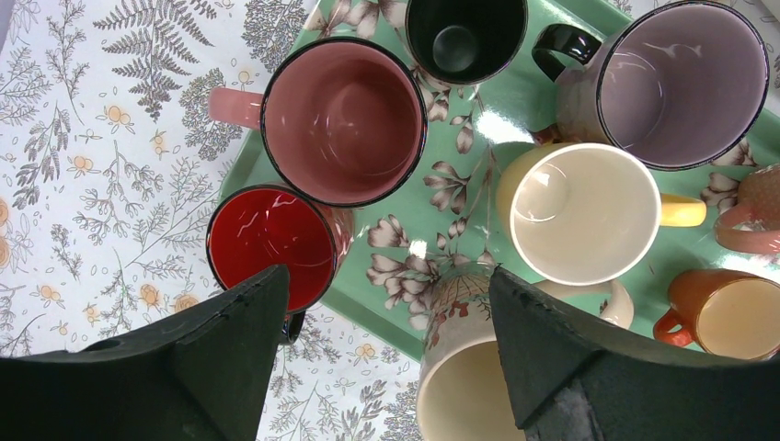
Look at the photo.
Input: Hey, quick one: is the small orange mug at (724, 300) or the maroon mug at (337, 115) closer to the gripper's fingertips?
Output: The maroon mug.
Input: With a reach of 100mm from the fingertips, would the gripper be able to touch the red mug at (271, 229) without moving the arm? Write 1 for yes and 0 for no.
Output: 0
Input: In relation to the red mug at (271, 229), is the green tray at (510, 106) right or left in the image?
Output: Right.
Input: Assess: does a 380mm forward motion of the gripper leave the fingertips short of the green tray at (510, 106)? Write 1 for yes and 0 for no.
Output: 0
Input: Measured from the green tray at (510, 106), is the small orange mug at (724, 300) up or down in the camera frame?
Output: Down.
